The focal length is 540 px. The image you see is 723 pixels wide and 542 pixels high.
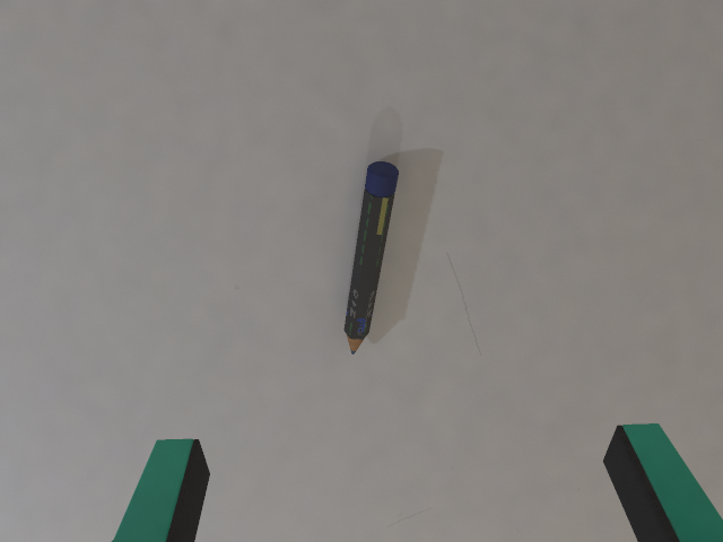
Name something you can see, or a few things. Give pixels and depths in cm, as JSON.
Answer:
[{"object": "pencil", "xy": [369, 250], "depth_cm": 19.5}]

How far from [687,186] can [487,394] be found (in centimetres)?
12.5

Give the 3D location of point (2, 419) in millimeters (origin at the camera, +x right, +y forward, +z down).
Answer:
(-177, 265, 73)

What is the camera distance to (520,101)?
172mm

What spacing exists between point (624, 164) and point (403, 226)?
3.12 inches

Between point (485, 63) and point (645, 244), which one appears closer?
point (485, 63)

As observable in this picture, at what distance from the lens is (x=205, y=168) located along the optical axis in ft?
0.608

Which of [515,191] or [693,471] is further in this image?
[693,471]

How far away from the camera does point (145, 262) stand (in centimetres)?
20.9

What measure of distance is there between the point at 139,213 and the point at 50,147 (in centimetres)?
3.5

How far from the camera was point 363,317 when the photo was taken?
215mm

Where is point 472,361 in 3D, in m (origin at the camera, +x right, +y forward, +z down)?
(0.051, 0.246, 0.042)

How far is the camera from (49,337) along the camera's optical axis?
9.14 inches

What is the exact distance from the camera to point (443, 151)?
0.600 feet

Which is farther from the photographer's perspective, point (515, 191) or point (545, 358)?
point (545, 358)

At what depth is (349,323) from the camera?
21.9cm

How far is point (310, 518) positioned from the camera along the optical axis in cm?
32.8

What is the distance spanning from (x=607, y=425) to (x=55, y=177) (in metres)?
0.272
